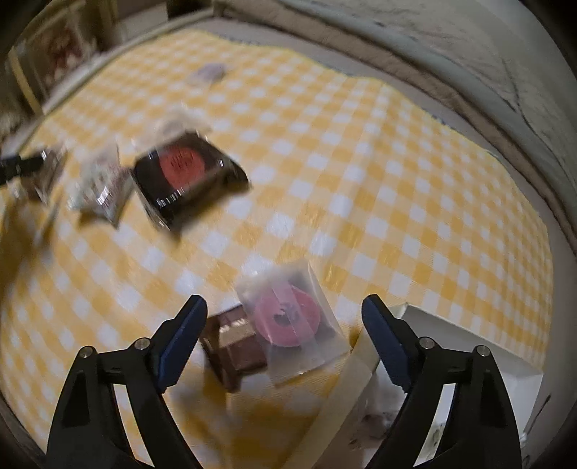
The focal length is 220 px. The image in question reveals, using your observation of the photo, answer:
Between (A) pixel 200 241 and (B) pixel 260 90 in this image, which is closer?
(A) pixel 200 241

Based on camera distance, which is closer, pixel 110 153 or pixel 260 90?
pixel 110 153

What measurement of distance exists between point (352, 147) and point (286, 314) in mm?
175

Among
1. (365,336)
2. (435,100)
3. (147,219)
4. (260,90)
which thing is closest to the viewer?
(365,336)

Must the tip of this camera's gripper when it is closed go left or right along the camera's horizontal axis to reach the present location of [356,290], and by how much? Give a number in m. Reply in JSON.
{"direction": "right", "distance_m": 0.053}

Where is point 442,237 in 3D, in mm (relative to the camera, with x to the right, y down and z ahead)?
(158, 1, 181)

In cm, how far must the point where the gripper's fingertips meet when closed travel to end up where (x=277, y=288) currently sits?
1.5

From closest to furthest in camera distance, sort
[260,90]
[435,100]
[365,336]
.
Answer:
[365,336], [260,90], [435,100]

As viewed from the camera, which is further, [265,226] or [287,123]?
[287,123]

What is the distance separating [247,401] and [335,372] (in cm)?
6.5

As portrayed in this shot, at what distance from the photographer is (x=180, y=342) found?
7.5 cm

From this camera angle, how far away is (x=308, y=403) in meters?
0.12

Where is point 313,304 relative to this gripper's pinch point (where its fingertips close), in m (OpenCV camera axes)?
(0.017, 0.006, 0.008)

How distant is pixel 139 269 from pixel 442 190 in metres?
0.31

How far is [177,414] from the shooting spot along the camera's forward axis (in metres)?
0.11

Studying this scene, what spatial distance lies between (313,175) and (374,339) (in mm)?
147

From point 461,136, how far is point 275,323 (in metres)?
0.39

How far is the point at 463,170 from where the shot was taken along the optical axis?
0.22 metres

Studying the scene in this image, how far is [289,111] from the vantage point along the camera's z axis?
227mm

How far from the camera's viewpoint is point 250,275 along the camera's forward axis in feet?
0.52

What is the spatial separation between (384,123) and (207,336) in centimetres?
28.7

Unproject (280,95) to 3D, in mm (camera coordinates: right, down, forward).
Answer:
(-4, -176, 238)

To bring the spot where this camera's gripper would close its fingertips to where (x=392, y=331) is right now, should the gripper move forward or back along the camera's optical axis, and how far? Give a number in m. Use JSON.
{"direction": "back", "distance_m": 0.053}

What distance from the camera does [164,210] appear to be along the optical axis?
0.474ft

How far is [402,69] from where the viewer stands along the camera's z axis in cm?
34.1

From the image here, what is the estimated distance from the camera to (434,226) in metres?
0.18

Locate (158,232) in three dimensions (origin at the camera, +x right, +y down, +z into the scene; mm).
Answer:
(-102, -4, 161)
